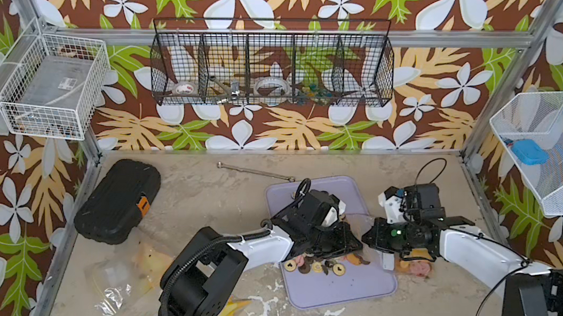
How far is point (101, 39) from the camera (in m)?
0.93
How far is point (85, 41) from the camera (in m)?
0.93
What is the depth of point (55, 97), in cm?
83.6
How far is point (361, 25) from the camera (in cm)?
94.1
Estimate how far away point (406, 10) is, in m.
0.92
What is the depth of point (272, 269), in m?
0.98
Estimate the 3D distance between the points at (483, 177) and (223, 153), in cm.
81.4
